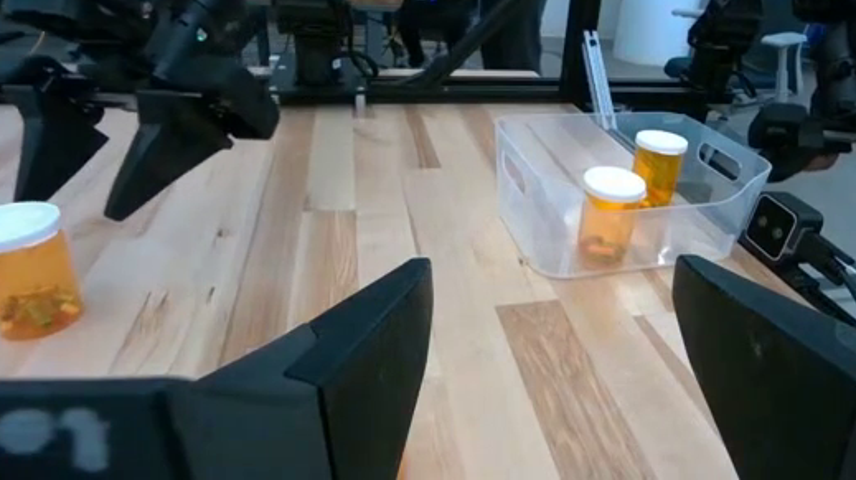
Which way should you move, and how far in each direction, so you point directly at the pill bottle at pixel (28,281)? Roughly is fine. Answer in a sentence. Answer: 28 centimetres left and 9 centimetres down should do it.
How much lateral travel brings the tool tip in line with the white cap at pixel (17,225)? Roughly is fine. Tell me briefly. Answer: Roughly 28 centimetres left for the white cap at pixel (17,225).
what's the forward distance to the pill bottle at pixel (28,281) from the fingertips along the tool axis
Roughly is fine. Tell me briefly. Answer: 16 centimetres ahead.
By how much should the gripper move forward to bring its tips level with the white cap at pixel (17,225)? Roughly is fine. Tell me briefly. Answer: Around 17 centimetres to go.
